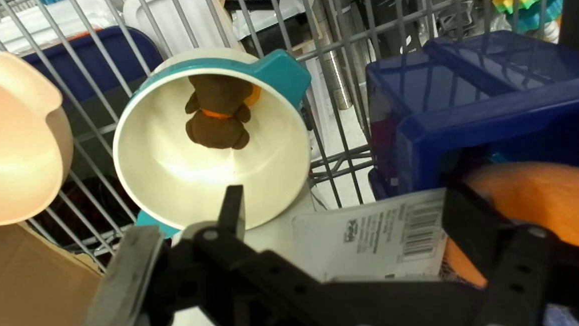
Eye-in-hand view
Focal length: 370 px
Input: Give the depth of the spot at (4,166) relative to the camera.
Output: ~266 millimeters
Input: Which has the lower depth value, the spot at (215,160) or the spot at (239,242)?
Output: the spot at (239,242)
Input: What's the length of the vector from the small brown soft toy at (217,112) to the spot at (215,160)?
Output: ~42 millimeters
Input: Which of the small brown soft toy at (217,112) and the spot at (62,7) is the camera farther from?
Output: the spot at (62,7)
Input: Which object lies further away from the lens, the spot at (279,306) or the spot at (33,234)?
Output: the spot at (33,234)
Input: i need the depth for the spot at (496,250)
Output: ~122 millimeters
